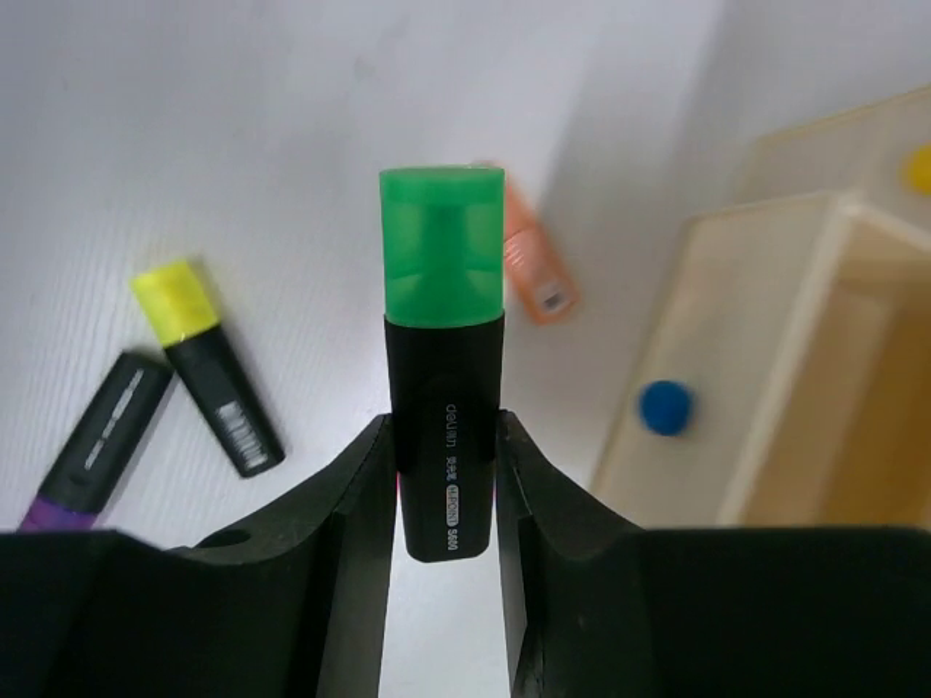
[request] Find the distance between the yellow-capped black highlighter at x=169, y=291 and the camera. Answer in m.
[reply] Roughly 0.248 metres from the viewpoint.
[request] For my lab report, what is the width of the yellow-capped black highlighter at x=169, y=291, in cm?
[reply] Just about 2.5 centimetres.
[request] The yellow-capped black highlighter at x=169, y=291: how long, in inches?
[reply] 4.0 inches end to end.
